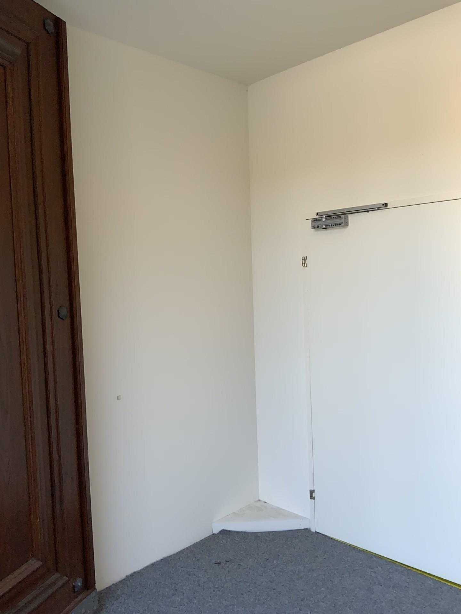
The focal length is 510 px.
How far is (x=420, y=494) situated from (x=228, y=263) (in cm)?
180

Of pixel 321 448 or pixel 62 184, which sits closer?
pixel 62 184

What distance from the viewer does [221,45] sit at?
2.86 m

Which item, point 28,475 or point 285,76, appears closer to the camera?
point 28,475

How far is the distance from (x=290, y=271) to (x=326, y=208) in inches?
18.2

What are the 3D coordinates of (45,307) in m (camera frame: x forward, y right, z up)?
(2.20, -0.79, -0.03)

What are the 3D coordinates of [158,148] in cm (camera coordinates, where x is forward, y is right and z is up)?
(303, -42, 90)

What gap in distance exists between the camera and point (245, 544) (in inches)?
124

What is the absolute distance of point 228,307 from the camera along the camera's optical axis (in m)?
3.48

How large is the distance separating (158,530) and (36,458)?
1185 mm

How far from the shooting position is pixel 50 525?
223cm

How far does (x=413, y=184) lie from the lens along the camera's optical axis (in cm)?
272

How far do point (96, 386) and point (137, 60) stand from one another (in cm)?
183

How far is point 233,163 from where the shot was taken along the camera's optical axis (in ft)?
11.5

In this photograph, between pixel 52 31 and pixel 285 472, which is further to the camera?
pixel 285 472

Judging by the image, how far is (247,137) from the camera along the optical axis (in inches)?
139

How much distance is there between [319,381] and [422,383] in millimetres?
666

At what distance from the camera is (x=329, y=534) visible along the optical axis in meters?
3.20

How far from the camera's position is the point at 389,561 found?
2.93 m

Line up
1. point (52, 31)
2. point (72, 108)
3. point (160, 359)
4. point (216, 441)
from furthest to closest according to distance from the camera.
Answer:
point (216, 441) → point (160, 359) → point (72, 108) → point (52, 31)

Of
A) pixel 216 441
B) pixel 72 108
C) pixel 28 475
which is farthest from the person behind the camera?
pixel 216 441

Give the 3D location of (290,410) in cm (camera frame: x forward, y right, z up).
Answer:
(339, 40, -73)

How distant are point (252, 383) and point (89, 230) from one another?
158 centimetres
